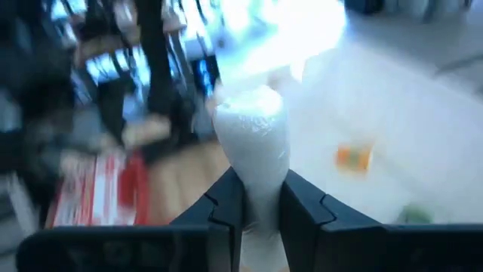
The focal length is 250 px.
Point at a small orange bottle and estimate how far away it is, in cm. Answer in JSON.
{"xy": [353, 157], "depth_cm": 49.4}
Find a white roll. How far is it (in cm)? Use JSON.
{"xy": [251, 143], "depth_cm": 7.7}
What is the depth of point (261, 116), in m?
0.075
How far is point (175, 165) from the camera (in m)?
0.585
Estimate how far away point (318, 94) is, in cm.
54.8
